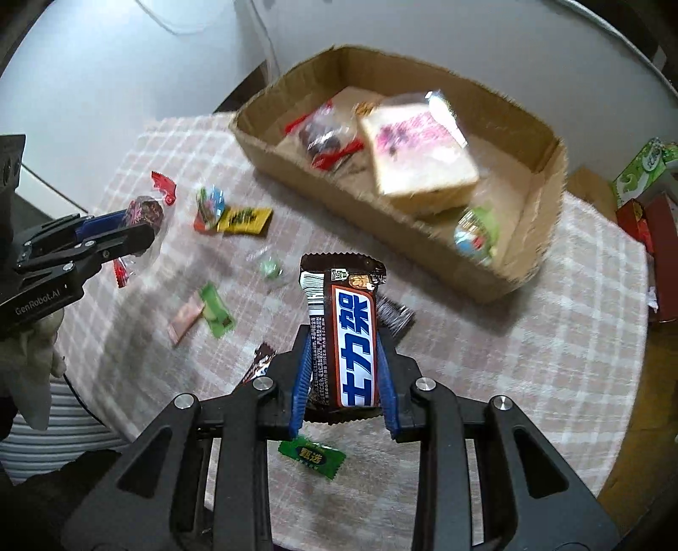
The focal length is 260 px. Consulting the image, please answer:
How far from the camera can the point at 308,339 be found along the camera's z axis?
0.344 ft

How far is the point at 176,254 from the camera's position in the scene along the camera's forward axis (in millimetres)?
226

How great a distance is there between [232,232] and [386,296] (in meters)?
0.146

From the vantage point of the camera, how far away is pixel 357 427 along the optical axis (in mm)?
159

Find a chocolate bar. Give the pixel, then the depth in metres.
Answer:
[348,335], 0.104 metres

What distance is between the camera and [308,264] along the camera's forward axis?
4.85 inches

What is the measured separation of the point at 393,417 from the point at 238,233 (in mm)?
203

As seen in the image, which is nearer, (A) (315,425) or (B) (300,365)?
(B) (300,365)

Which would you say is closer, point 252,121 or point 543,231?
point 543,231

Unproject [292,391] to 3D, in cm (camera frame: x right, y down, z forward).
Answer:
(-1.5, 3.9, 7.5)

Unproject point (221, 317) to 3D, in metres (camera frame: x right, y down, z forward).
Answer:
(-0.098, 0.041, 0.198)

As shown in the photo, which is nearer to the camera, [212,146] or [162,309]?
[162,309]

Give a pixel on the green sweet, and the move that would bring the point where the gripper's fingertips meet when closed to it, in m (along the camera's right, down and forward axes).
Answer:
(312,456), offset (-0.021, 0.097, 0.020)

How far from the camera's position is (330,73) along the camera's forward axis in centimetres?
23.7

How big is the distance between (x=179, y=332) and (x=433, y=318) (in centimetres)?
21.1

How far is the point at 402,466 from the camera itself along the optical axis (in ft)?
0.471

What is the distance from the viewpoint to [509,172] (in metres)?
0.199

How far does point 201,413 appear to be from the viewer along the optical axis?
6.3 centimetres

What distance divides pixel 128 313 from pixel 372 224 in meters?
0.267
